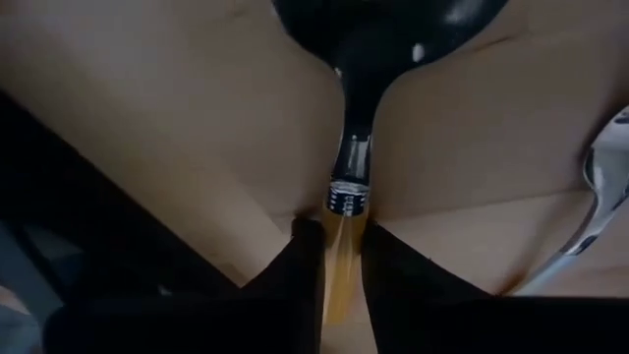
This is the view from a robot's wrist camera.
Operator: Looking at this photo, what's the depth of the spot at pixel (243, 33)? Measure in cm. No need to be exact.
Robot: 6
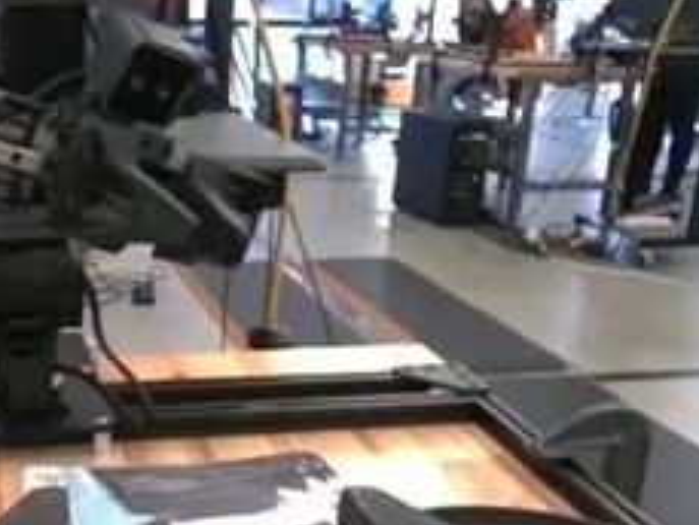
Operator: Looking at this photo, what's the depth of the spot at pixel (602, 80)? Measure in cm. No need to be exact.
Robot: 455
